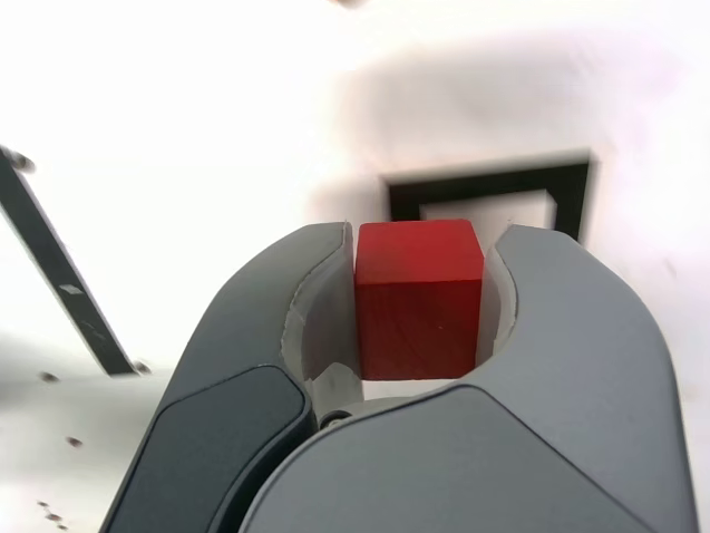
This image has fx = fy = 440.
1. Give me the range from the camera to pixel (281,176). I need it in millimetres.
Around 205mm.
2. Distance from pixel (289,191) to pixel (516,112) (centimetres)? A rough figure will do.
Somewhere around 11cm.
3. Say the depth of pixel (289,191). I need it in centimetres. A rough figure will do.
Somewhere near 21cm.
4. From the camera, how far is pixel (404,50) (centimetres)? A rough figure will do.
I'd say 18cm.
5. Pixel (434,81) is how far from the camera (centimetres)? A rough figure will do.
Maybe 18cm.
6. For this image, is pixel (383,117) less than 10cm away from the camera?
No.
